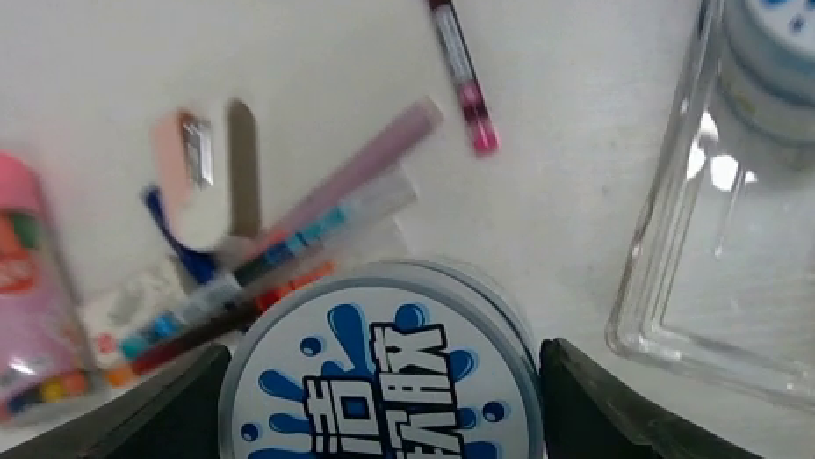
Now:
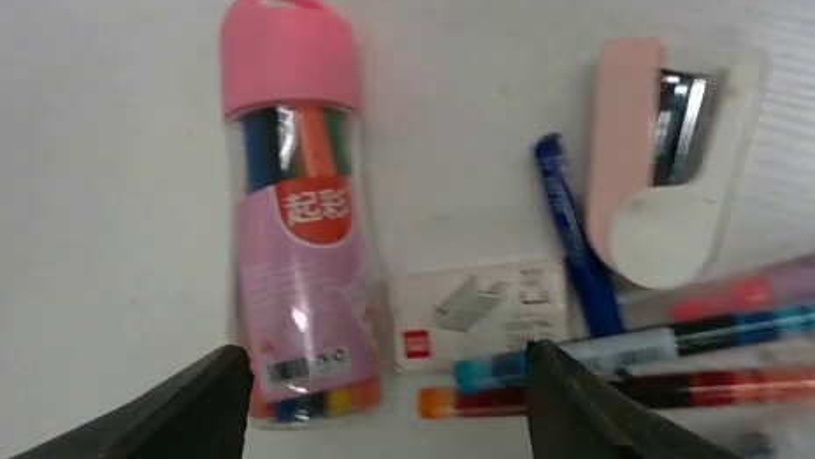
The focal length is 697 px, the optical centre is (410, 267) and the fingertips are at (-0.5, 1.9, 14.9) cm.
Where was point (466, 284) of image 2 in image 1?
[120, 292]
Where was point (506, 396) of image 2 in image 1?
[162, 352]
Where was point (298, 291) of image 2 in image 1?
[5, 327]
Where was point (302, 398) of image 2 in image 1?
[25, 393]
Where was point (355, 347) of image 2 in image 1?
[55, 354]
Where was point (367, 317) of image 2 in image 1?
[65, 334]
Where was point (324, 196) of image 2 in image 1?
[12, 264]
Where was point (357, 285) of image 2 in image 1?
[51, 316]
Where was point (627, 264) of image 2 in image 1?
[190, 241]
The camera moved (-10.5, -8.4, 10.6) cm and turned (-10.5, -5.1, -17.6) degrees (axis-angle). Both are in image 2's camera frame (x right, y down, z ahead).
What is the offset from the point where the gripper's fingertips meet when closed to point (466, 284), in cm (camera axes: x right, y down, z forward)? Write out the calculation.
Match in image 1: (120, 292)
Lens distortion: small
Without the rotation = (120, 292) rotated by (10.5, 5.1, 17.6) degrees = (210, 88)
Disparity in x = 210 − 466 = -256 px
Pixels from centre = 210 − 410 = -200 px
Depth = (focal length × move right − pixels from centre × move ahead) ÷ disparity = (697 × (-10.5) − (-200) × 10.6) ÷ (-256) = (-7318.5 − (-2120)) ÷ (-256) = -5198.5 ÷ (-256) = 20.3 cm
Right of the camera = (x − centre x) × depth ÷ focal length = (466 − 410) × 20.3 ÷ 697 = 1.6 cm
Down from the camera = (y − centre y) × depth ÷ focal length = (284 − 267) × 20.3 ÷ 697 = 0.5 cm
From the fingertips = (right, down, depth) − fingertips = (1.6, 0.5, 20.3) − (-0.5, 1.9, 14.9) = (2.1, -1.4, 5.4) cm
Between the fingers? no
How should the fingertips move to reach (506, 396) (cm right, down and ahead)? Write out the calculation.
Match in image 1: (162, 352)
Lens distortion: small
Without the rotation = (162, 352) rotated by (10.5, 5.1, 17.6) degrees = (234, 157)
Disparity in x = 234 − 506 = -272 px
Pixels from centre = 234 − 410 = -176 px
Depth = (focal length × move right − pixels from centre × move ahead) ÷ disparity = (697 × (-10.5) − (-176) × 10.6) ÷ (-272) = (-7318.5 − (-1865.6)) ÷ (-272) = -5452.9 ÷ (-272) = 20.0 cm
Right of the camera = (x − centre x) × depth ÷ focal length = (506 − 410) × 20.0 ÷ 697 = 2.8 cm
Down from the camera = (y − centre y) × depth ÷ focal length = (396 − 267) × 20.0 ÷ 697 = 3.7 cm
From the fingertips = (right, down, depth) − fingertips = (2.8, 3.7, 20.0) − (-0.5, 1.9, 14.9) = (3.3, 1.8, 5.1) cm
Between the fingers? no
